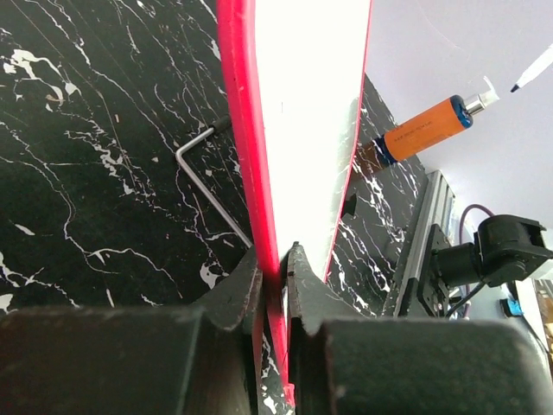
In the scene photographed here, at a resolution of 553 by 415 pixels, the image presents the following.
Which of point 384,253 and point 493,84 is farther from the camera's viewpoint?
point 493,84

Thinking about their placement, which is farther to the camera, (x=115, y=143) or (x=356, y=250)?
(x=356, y=250)

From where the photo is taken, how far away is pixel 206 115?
12.59 inches

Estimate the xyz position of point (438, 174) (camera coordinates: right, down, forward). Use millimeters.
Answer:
(369, -84, 769)

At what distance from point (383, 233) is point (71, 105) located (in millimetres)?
401

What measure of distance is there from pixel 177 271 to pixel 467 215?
0.775m

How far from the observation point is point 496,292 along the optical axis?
75.1cm

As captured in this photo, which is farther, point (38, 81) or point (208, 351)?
point (38, 81)

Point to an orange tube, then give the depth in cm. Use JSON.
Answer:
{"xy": [423, 130], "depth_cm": 53.4}

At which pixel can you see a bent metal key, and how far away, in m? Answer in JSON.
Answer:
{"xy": [200, 181], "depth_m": 0.286}

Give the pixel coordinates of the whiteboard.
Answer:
[302, 104]

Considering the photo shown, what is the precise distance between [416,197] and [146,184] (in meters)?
0.520

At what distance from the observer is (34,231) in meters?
0.190

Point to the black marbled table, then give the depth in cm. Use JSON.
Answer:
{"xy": [86, 130], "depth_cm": 23.3}

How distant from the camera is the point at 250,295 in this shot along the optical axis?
0.094m

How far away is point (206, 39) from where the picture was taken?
35.8 centimetres

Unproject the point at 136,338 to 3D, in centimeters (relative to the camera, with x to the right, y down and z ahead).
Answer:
(-1.4, 1.2, 3.2)

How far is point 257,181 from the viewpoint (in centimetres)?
9.0

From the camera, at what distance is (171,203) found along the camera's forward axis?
10.19 inches

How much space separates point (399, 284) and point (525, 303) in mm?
640

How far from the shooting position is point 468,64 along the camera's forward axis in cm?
65.0
